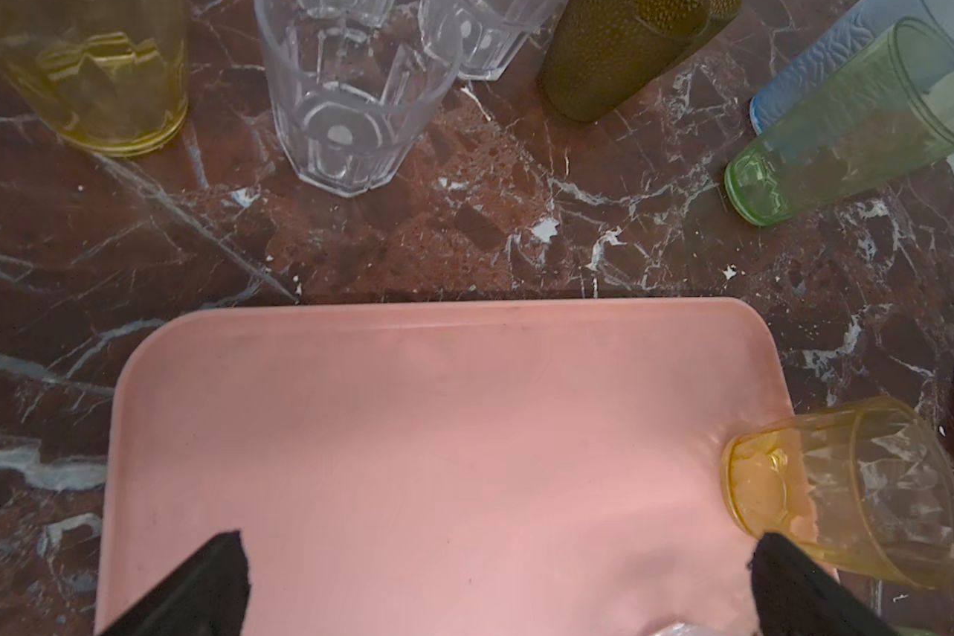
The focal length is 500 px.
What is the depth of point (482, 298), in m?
0.291
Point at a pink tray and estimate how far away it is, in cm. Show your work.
Position in the image: (459, 466)
Edge pixels: (105, 519), (727, 512)
Apparent size = sqrt((727 - 105)^2 + (519 - 512)^2) = 622 px
Actual size: about 31.5 cm
Depth = focal length * actual size / apparent size = 500 * 31.5 / 622 = 25.3 cm
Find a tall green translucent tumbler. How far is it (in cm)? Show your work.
Position in the image: (895, 112)
Edge pixels: (826, 80), (871, 187)
Apparent size = sqrt((871 - 826)^2 + (187 - 80)^2) = 116 px
Actual size: about 7.2 cm
Depth = focal length * actual size / apparent size = 500 * 7.2 / 116 = 31.0 cm
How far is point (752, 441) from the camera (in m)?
0.307
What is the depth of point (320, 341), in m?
0.246
